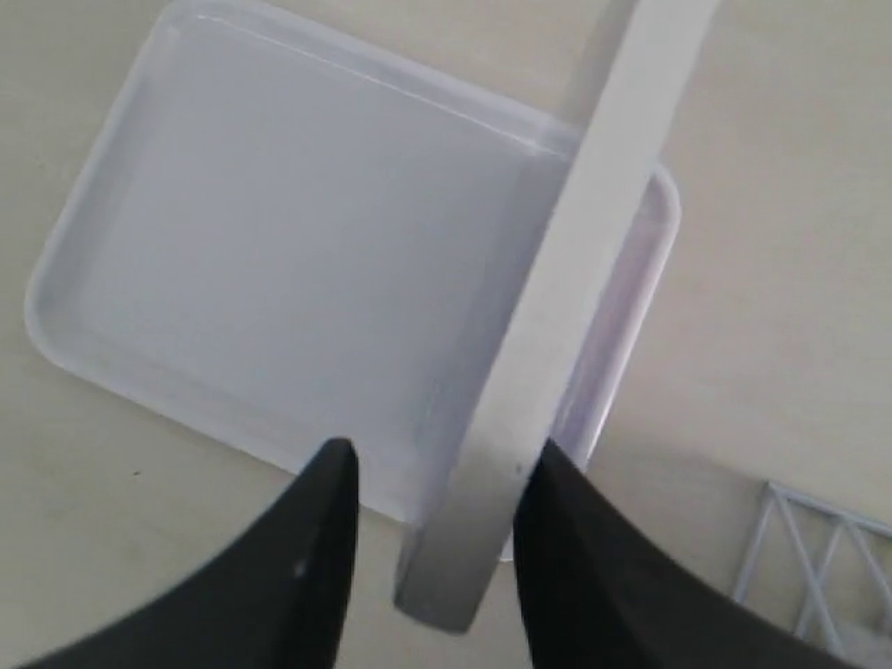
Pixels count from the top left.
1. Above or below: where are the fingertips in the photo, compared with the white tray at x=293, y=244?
In the photo, the fingertips are below the white tray at x=293, y=244.
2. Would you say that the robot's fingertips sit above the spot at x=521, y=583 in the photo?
Yes.
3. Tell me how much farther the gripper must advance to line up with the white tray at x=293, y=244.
Approx. 20.8 cm.
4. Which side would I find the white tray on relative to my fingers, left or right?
I'd say left.
